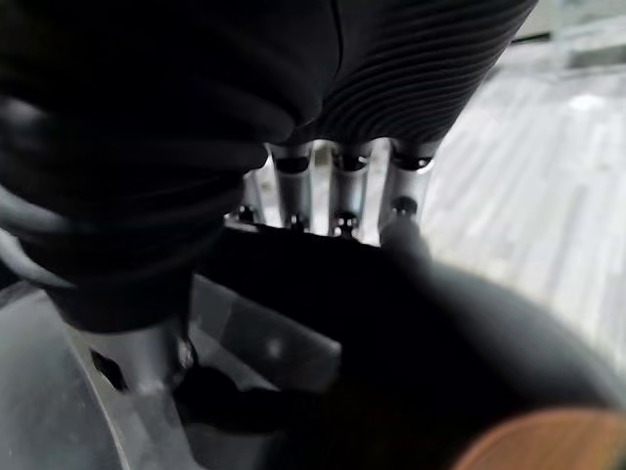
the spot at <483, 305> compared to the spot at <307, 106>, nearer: the spot at <307, 106>
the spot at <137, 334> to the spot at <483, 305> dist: 3.9 in
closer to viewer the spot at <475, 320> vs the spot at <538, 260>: the spot at <475, 320>
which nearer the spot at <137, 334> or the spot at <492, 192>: the spot at <137, 334>
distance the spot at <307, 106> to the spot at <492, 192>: 45.1 in
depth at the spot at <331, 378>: 3.3 in
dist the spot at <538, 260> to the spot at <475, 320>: 33.4 in
